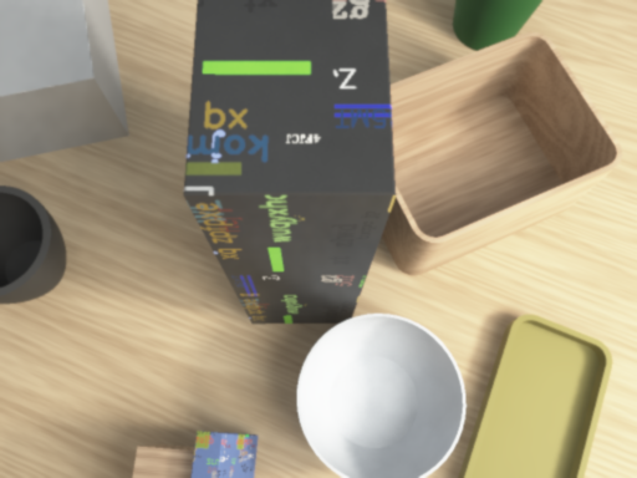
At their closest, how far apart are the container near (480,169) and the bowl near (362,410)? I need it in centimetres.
about 4.3 cm

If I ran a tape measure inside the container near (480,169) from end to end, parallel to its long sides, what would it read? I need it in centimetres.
about 13.9 cm

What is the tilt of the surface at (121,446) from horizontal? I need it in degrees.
about 0 degrees

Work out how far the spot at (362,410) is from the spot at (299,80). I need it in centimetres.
about 25.4 cm

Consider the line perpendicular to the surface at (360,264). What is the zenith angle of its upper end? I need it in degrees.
about 90 degrees

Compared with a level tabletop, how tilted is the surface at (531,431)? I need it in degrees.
about 0 degrees

